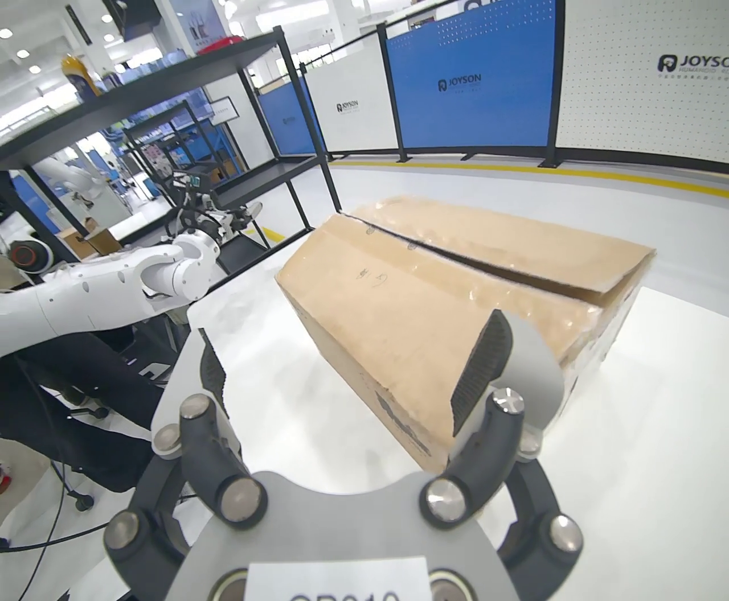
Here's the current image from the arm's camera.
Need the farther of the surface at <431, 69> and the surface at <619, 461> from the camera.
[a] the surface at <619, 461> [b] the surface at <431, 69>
[b] the surface at <431, 69>
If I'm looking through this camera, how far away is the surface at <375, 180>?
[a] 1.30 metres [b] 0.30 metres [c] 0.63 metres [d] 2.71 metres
[d] 2.71 metres
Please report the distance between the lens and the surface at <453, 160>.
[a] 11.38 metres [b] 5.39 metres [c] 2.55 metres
[c] 2.55 metres
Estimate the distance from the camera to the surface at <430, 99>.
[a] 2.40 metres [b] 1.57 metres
[a] 2.40 metres
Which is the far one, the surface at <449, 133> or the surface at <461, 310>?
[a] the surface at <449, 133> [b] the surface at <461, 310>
[a] the surface at <449, 133>
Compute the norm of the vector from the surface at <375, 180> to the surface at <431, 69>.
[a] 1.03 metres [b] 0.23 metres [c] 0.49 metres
[a] 1.03 metres
